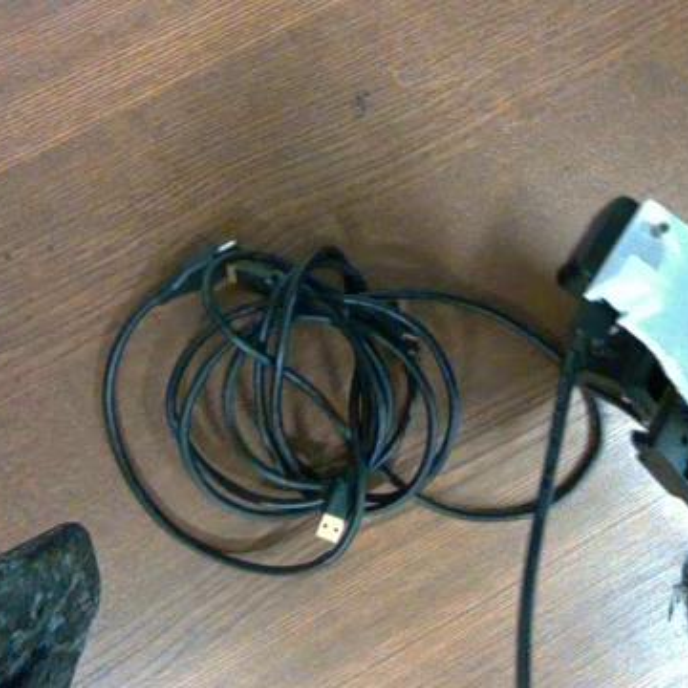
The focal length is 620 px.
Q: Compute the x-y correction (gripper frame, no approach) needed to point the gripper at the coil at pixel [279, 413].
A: Left: 6.8 centimetres and down: 10.9 centimetres.
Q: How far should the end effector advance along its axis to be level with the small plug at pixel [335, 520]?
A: 19.0 centimetres.
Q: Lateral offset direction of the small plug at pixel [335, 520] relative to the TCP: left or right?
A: Left.
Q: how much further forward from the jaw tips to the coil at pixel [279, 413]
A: 21.3 centimetres.
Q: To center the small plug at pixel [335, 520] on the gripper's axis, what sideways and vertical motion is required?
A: Left: 3.9 centimetres and down: 16.2 centimetres.
